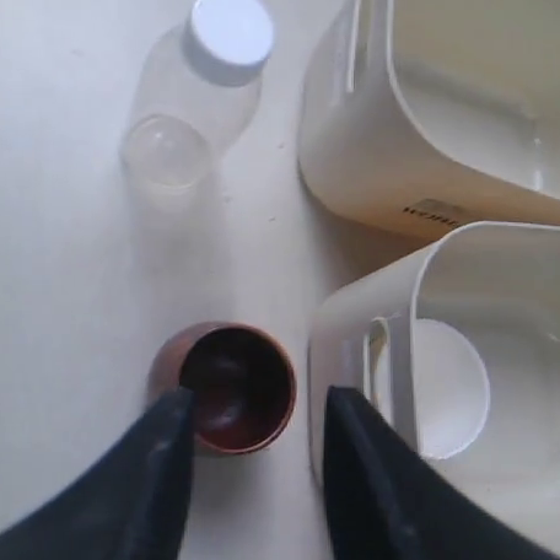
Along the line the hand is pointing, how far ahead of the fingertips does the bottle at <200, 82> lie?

18.6 centimetres

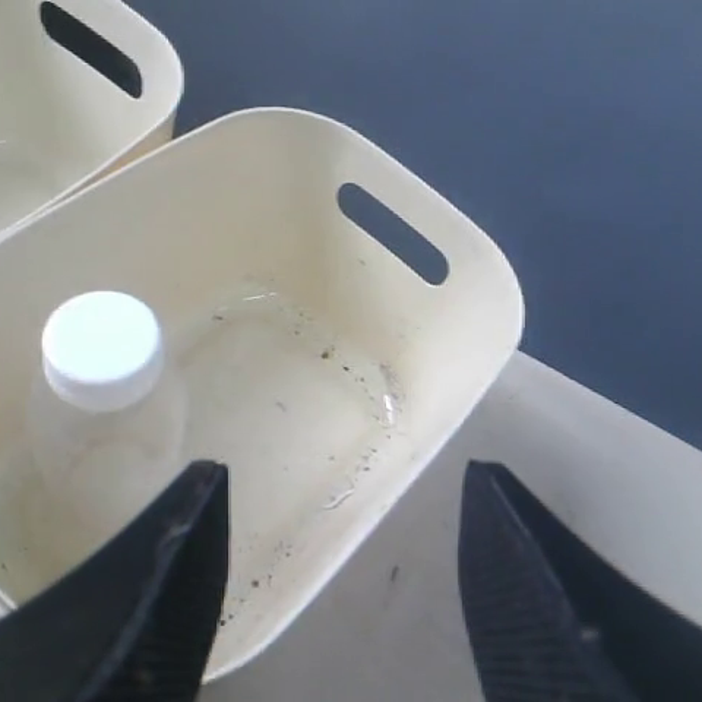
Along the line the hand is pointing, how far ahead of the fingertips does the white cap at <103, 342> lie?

13.4 centimetres

